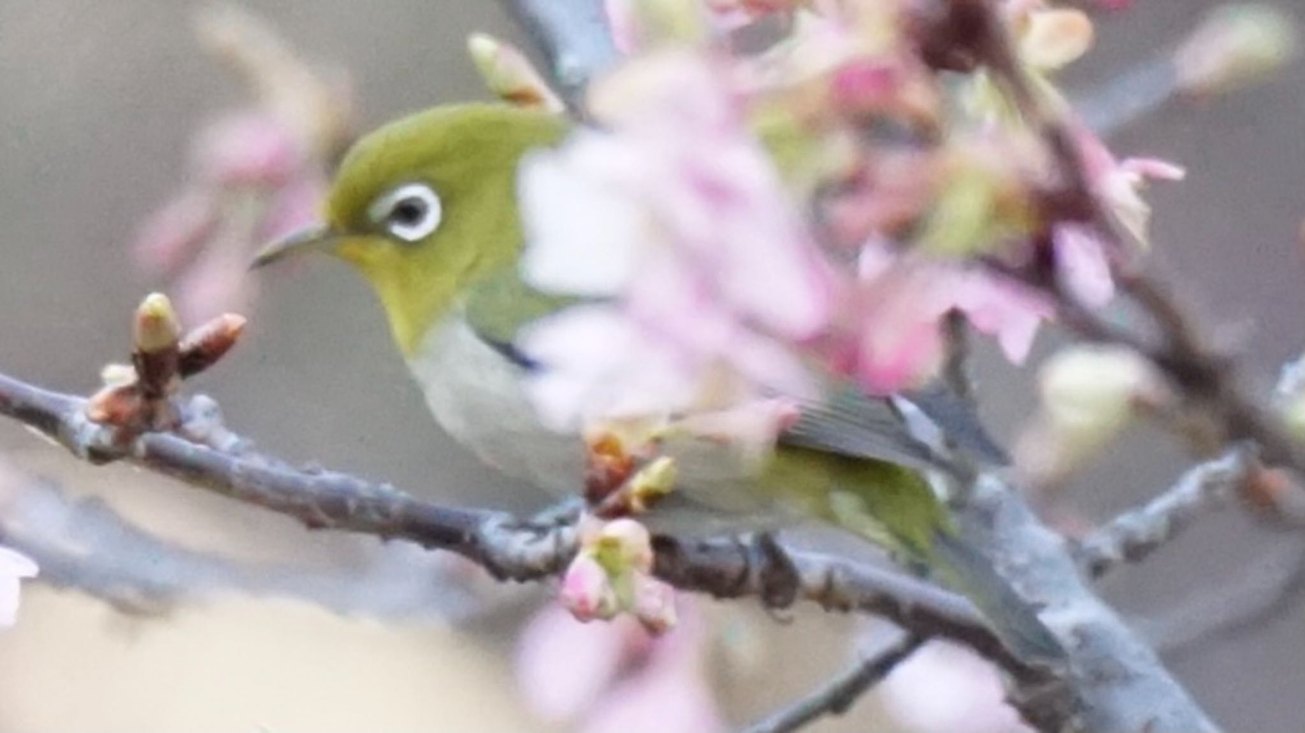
width check, the olive-green bird seen at column 476, row 365 vs 81 millimeters: is it wider Answer: nope
how far away is the olive-green bird seen at column 476, row 365 from the camera in this shot
Use millimeters. A rough figure will do. Answer: Roughly 380 millimeters from the viewpoint.
